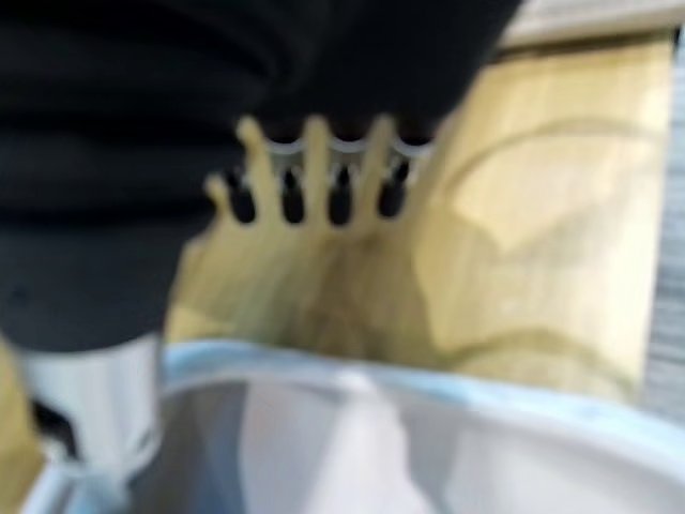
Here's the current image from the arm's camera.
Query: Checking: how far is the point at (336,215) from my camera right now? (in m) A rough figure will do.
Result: Around 0.15 meters.
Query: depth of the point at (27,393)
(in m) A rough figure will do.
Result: Around 0.08 meters.
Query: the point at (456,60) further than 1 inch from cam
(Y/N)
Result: Y.
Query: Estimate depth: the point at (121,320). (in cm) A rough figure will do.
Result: Around 7 centimeters.
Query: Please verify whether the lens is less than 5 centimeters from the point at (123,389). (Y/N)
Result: N.
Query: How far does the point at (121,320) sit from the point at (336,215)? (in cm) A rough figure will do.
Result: Around 10 centimeters.
